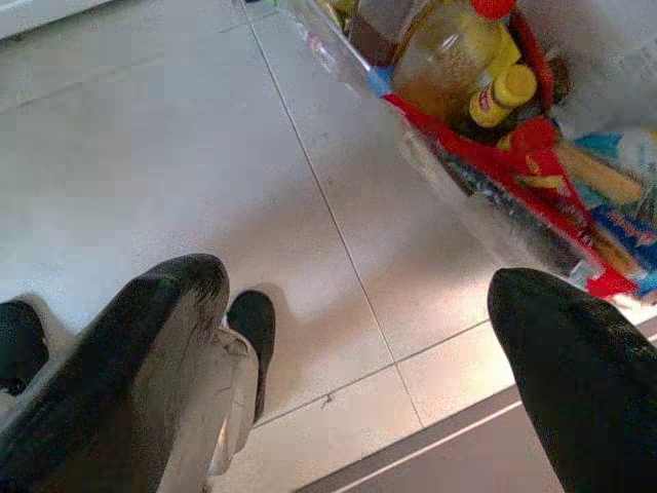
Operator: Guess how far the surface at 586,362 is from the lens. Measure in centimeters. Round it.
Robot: Its depth is about 7cm.
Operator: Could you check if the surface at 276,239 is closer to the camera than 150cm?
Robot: yes
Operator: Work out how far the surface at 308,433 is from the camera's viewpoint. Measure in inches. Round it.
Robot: Depth: 26in.
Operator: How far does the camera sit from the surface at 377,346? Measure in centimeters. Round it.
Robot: Estimated at 66cm.
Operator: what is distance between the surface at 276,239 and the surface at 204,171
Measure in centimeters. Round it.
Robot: roughly 15cm
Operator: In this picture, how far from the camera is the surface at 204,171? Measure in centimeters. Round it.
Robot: The depth is 64cm.
